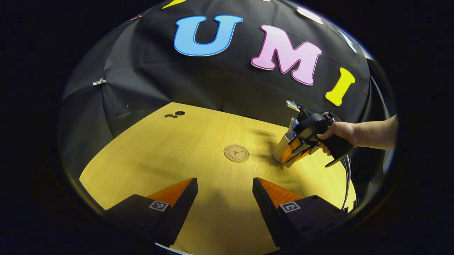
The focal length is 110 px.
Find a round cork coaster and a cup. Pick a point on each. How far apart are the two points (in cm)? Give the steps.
Round cork coaster: pixel (236, 153), depth ≈ 37.3 cm
Cup: pixel (280, 148), depth ≈ 36.0 cm
Offset across the image ≈ 15.3 cm
Depth offset = 37.3 - 36.0 = 1.3 cm
Total distance = √(offset across the image² + depth offset²) = √(15.3² + 1.3²) = 15.4 cm
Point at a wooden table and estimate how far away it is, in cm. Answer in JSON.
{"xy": [159, 159], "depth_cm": 27.7}
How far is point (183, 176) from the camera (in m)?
0.253
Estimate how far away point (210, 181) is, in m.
0.261
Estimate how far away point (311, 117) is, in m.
0.210
